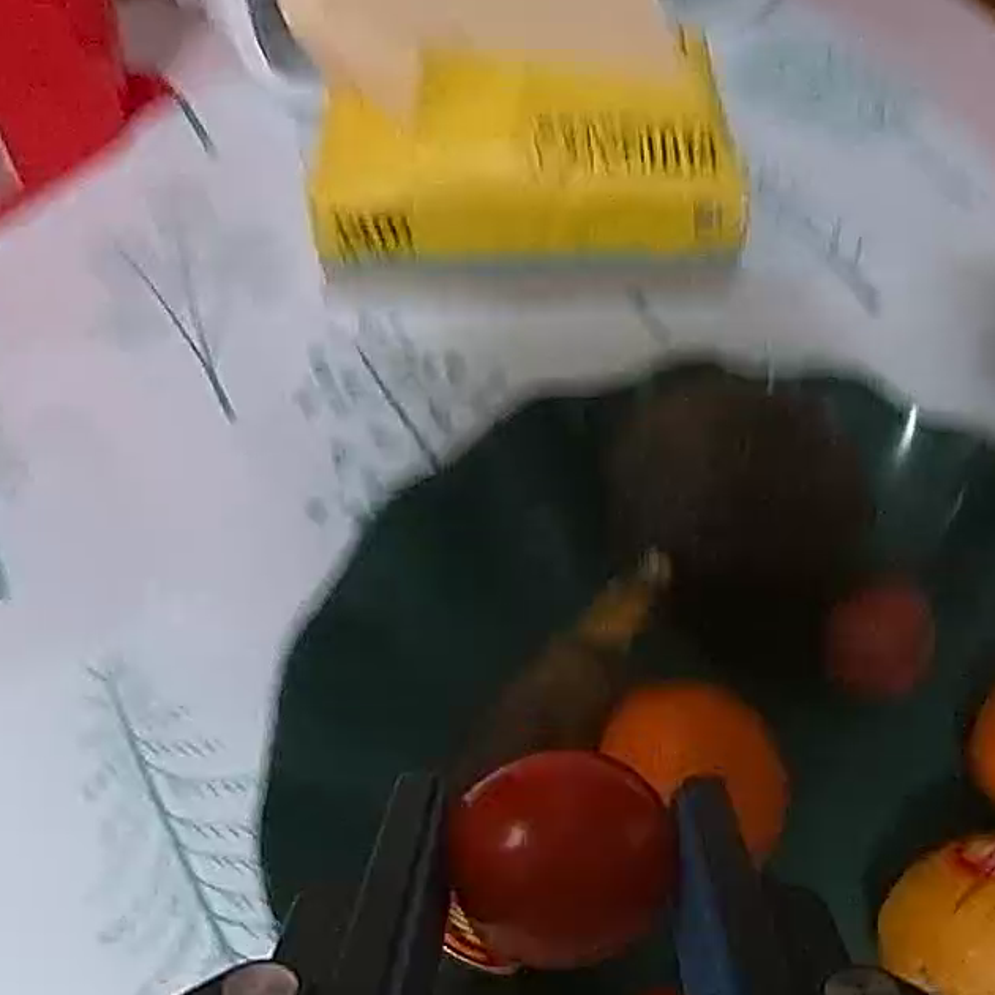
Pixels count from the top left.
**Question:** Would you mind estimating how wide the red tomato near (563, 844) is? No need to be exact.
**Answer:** 3 cm

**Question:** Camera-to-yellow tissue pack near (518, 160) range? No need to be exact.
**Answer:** 27 cm

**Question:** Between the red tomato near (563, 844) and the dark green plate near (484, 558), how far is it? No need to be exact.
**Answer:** 15 cm

